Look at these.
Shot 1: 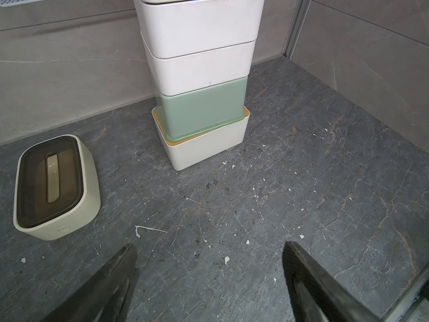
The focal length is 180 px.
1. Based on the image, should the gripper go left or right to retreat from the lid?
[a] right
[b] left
a
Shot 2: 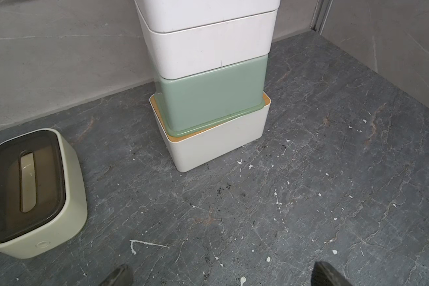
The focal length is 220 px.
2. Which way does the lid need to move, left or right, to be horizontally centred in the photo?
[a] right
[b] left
a
